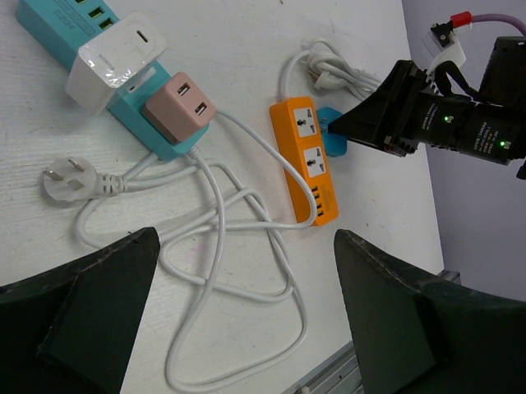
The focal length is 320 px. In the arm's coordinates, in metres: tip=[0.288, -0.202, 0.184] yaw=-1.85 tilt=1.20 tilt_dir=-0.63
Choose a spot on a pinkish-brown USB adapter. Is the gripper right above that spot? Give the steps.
Pinkish-brown USB adapter: at (179, 110)
Spot straight below the gripper: (120, 246)
Gap right in the picture ≈ 0.005 m
Gap up in the picture ≈ 0.094 m
Picture right, in the arm's axes = (cos(yaw), sin(yaw)) = (cos(-1.85), sin(-1.85)) = (-0.276, -0.961)
Picture up, in the arm's axes = (-sin(yaw), cos(yaw)) = (0.961, -0.276)
Move = gap right × picture right + gap up × picture up = 0.005 × (-0.276, -0.961) + 0.094 × (0.961, -0.276) = (0.089, -0.031) m
Target = tip + move = (0.288, -0.202) + (0.089, -0.031) = (0.377, -0.233) m
Length of the move = √(0.089² + (-0.031)²) = 0.094 m
Lined up (within 0.02 m)? 0.094 ≥ 0.02, so no
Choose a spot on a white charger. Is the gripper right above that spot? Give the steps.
White charger: at (123, 51)
Spot straight below the gripper: (120, 246)
Gap right in the picture ≈ -0.040 m
Gap up in the picture ≈ 0.114 m
Picture right, in the arm's axes = (cos(yaw), sin(yaw)) = (cos(-1.85), sin(-1.85)) = (-0.276, -0.961)
Picture up, in the arm's axes = (-sin(yaw), cos(yaw)) = (0.961, -0.276)
Move = gap right × picture right + gap up × picture up = -0.040 × (-0.276, -0.961) + 0.114 × (0.961, -0.276) = (0.121, 0.007) m
Target = tip + move = (0.288, -0.202) + (0.121, 0.007) = (0.409, -0.195) m
Length of the move = √(0.121² + 0.007²) = 0.121 m
Lined up (within 0.02 m)? 0.121 ≥ 0.02, so no
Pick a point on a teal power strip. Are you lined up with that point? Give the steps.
Teal power strip: at (62, 25)
Spot straight below the gripper: (120, 246)
Gap right in the picture ≈ -0.066 m
Gap up in the picture ≈ 0.154 m
Picture right, in the arm's axes = (cos(yaw), sin(yaw)) = (cos(-1.85), sin(-1.85)) = (-0.276, -0.961)
Picture up, in the arm's axes = (-sin(yaw), cos(yaw)) = (0.961, -0.276)
Move = gap right × picture right + gap up × picture up = -0.066 × (-0.276, -0.961) + 0.154 × (0.961, -0.276) = (0.166, 0.021) m
Target = tip + move = (0.288, -0.202) + (0.166, 0.021) = (0.454, -0.181) m
Length of the move = √(0.166² + 0.021²) = 0.167 m
Lined up (within 0.02 m)? 0.167 ≥ 0.02, so no
